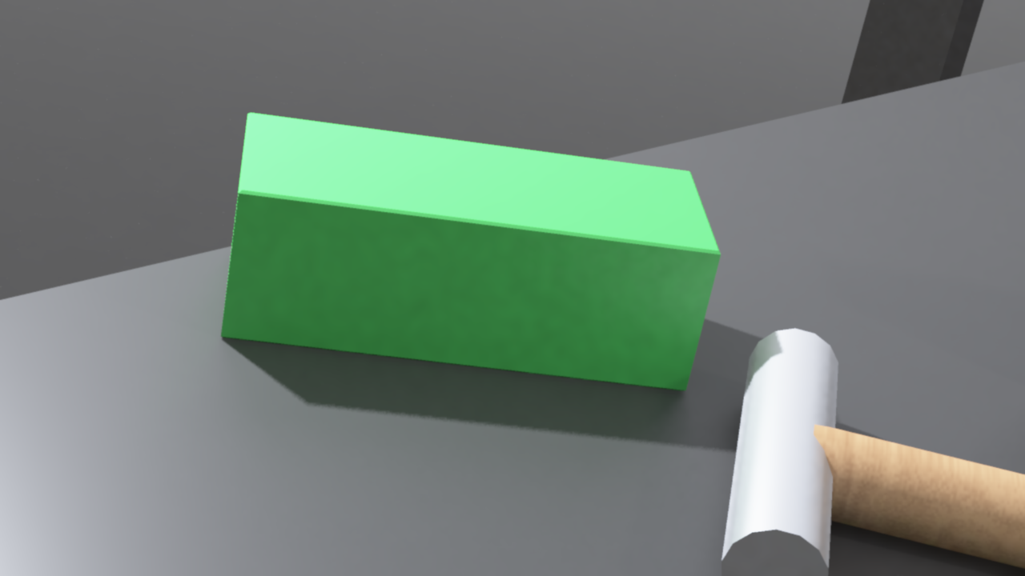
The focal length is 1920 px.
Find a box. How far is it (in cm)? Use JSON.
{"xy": [468, 254], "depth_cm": 55.0}
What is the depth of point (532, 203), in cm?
56.2
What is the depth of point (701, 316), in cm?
56.5
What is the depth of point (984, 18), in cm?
346.0
